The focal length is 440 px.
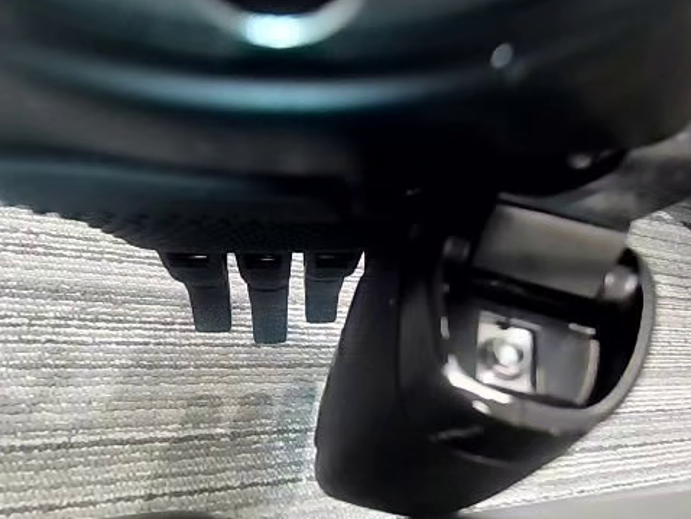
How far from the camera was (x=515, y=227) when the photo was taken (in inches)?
2.56

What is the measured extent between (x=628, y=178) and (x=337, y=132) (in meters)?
0.04

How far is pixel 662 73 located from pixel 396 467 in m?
0.08

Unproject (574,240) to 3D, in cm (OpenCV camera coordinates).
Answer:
(3.3, -0.2, 6.6)

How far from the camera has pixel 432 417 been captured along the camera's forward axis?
0.07m

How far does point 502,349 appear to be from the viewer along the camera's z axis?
64 mm

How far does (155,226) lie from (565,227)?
2.43 inches

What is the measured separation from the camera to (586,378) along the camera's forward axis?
0.210 feet

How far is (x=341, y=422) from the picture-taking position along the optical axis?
97 mm

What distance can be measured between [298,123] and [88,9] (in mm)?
23

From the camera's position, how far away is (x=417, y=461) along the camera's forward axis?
0.266 feet

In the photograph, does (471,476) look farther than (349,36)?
Yes

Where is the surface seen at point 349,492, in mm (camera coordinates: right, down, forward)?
(1, 66, 120)

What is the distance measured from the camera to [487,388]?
61 mm

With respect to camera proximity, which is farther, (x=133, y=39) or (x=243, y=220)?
(x=243, y=220)

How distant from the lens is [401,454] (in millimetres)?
82

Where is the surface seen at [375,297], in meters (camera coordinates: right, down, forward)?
(0.005, 0.007, 0.081)

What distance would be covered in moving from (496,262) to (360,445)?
0.05 m

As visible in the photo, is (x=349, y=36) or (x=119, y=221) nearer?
(x=349, y=36)

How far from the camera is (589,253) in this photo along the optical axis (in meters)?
0.07
